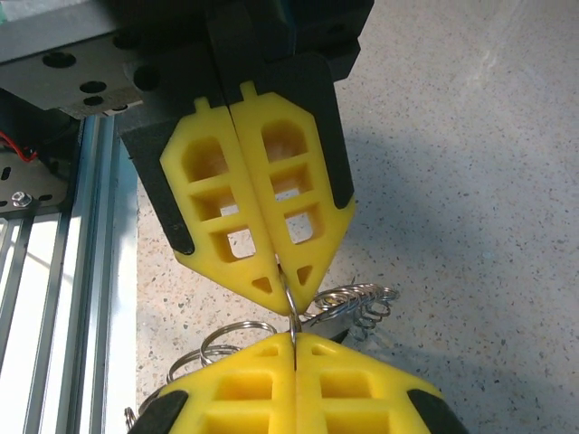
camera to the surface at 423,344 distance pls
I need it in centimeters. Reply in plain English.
The estimated depth of the surface at 423,344 from the camera is 24.9 cm.

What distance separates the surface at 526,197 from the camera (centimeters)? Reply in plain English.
The range from the camera to the surface at 526,197 is 33.1 cm.

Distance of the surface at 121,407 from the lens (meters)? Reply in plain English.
From the lens, the surface at 121,407 is about 0.220 m away.

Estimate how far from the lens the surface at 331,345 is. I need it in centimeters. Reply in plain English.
The surface at 331,345 sits 8.2 cm from the camera.

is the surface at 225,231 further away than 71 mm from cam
yep

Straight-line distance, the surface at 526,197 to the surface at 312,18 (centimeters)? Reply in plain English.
The real-world distance between the surface at 526,197 and the surface at 312,18 is approximately 31.4 cm.

